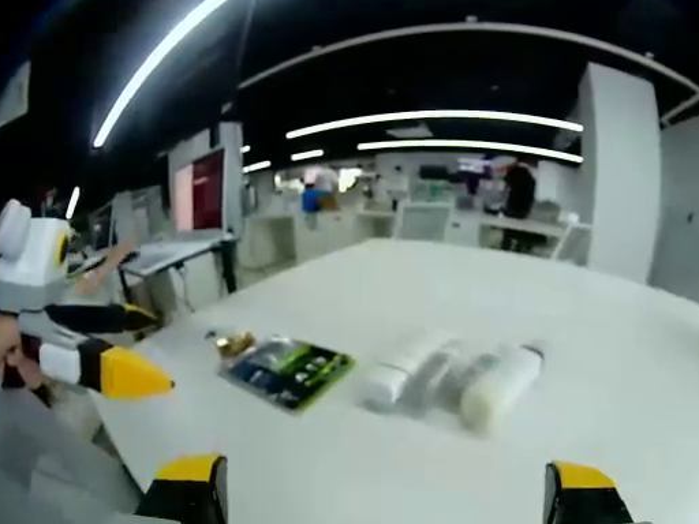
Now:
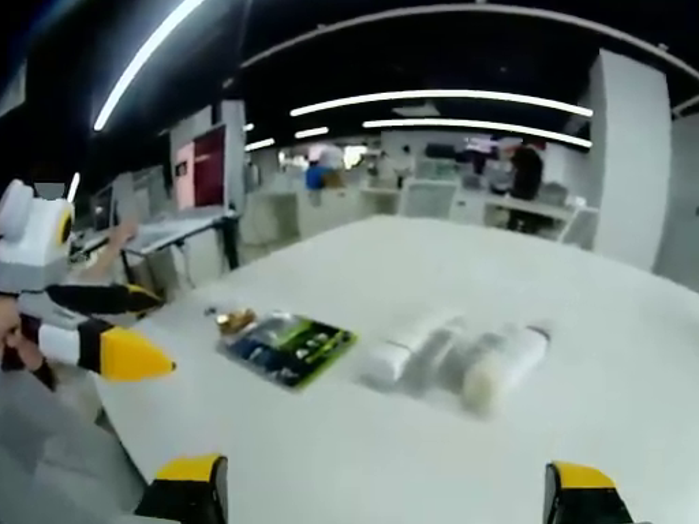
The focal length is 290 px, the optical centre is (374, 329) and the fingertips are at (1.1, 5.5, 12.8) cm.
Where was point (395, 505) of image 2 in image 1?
[395, 521]
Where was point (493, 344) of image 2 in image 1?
[489, 364]
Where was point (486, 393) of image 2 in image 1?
[483, 413]
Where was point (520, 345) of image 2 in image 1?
[515, 365]
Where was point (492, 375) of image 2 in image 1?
[488, 396]
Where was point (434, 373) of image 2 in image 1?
[432, 394]
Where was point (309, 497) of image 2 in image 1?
[309, 514]
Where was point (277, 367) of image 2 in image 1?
[277, 390]
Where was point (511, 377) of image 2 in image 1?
[507, 396]
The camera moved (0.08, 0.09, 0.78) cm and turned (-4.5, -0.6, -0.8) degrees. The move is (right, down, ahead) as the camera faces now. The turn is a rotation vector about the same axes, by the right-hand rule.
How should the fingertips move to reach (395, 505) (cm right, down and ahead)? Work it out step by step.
Same point in image 1: (395, 521)
Lens distortion: too large to triangulate
Depth ≈ 18.3 cm
Right of the camera ≈ 1.5 cm
Down from the camera ≈ 12.9 cm
From the fingertips = (right, down, depth) − fingertips = (1.5, 12.9, 18.3) − (1.1, 5.5, 12.8) = (0.4, 7.4, 5.5) cm
Between the fingers? no
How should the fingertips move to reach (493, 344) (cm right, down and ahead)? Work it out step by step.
Same point in image 1: (489, 364)
Lens distortion: small
Corrected for the turn = (489, 364) rotated by (4.5, 0.6, 0.8) degrees = (491, 343)
Disparity in x = 491 − 493 = -2 px, too small to triangulate
Depth ≈ 29.9 cm
Right of the camera ≈ 13.0 cm
Down from the camera ≈ 1.6 cm
From the fingertips = (right, down, depth) − fingertips = (13.0, 1.6, 29.9) − (1.1, 5.5, 12.8) = (11.9, -3.9, 17.1) cm
Between the fingers? no
